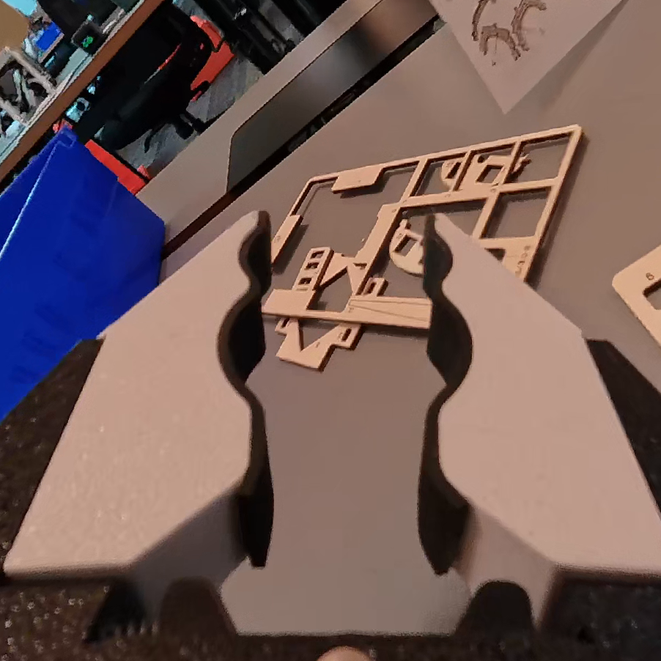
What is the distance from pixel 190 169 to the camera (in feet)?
1.72

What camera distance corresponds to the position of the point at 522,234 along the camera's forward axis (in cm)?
20.9

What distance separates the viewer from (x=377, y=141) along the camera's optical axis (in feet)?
1.05

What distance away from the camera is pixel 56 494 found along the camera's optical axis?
7.3 centimetres

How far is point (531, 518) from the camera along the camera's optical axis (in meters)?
0.07

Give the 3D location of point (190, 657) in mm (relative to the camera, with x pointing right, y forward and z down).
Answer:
(-12, 55, 28)

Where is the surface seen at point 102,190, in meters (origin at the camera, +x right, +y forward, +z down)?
(-0.163, 0.423, -0.104)

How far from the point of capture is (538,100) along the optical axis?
0.24 metres

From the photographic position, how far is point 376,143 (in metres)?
0.32

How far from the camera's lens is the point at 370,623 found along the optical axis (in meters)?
0.18

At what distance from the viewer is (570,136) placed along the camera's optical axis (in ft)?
0.71
